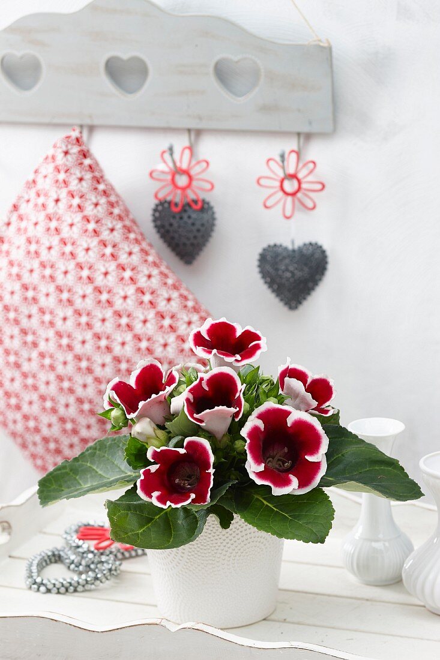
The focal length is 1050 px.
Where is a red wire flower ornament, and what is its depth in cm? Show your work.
Location: (290, 183)
Edges: (282, 151), (292, 217)
Size in pixels = sqrt((292 - 282)**2 + (217 - 151)**2) = 67 px
True size ~ 8.1 cm
Depth = focal length * true size / size in pixels = 1050 * 8.1 / 67 = 126.9 cm
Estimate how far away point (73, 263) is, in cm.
122.2
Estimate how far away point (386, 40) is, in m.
1.226
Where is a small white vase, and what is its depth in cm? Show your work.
Location: (376, 519)
Edges: (375, 583), (378, 417)
Size in pixels = sqrt((378 - 375)**2 + (583 - 417)**2) = 166 px
True size ~ 16.1 cm
Depth = focal length * true size / size in pixels = 1050 * 16.1 / 166 = 101.8 cm
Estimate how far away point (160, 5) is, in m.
1.272
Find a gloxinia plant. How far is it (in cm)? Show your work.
Location: (223, 448)
Edges: (41, 480), (392, 459)
Size in pixels = sqrt((392 - 41)**2 + (480 - 459)**2) = 352 px
True size ~ 30.2 cm
Depth = focal length * true size / size in pixels = 1050 * 30.2 / 352 = 90.1 cm
